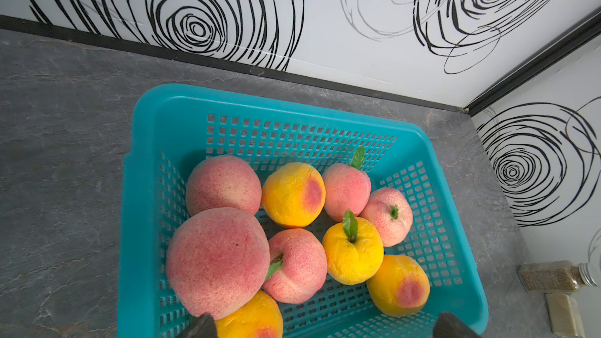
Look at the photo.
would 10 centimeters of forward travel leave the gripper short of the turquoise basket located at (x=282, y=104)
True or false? true
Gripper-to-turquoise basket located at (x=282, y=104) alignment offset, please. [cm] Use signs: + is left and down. [+4.3, -5.6]
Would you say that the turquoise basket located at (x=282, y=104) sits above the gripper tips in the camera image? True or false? true
